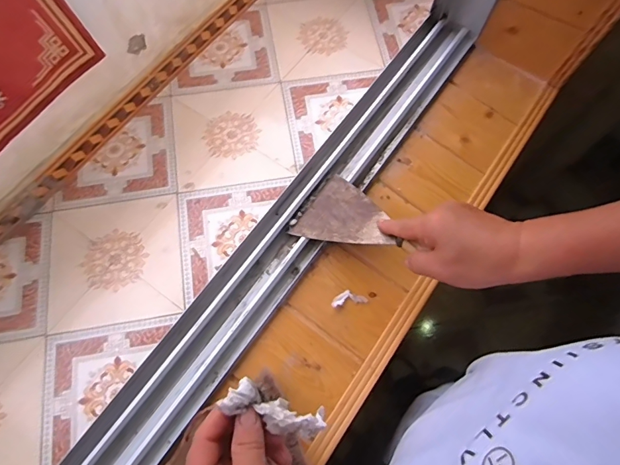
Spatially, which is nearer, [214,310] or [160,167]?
[214,310]

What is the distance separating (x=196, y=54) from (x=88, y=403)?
1.272 metres

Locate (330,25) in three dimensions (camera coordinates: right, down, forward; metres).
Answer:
(0.084, -0.838, 1.755)

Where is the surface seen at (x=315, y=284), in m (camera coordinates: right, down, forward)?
(0.006, 0.057, 0.472)

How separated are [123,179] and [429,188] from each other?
4.082 ft

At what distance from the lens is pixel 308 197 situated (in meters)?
0.506

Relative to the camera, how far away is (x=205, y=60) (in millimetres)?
1685

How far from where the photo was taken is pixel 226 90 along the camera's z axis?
164.1cm

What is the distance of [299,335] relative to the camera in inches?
17.90

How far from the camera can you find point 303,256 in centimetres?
48.6

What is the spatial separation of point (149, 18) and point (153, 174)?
506 millimetres

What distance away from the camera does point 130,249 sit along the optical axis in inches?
55.01

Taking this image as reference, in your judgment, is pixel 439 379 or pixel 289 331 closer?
pixel 289 331

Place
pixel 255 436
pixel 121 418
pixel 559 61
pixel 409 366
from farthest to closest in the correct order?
pixel 409 366, pixel 559 61, pixel 121 418, pixel 255 436

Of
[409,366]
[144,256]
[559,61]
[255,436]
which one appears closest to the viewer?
[255,436]

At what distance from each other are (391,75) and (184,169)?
108.6cm

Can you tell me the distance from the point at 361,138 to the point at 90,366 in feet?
3.733

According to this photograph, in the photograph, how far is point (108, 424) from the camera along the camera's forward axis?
1.405ft

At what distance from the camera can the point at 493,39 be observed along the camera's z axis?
0.569 metres

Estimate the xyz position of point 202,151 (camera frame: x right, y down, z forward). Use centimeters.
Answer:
(-38.3, -28.8, 154.0)

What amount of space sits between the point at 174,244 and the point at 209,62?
75.0cm

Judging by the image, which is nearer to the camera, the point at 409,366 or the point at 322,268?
the point at 322,268

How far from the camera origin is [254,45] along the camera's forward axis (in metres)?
1.715
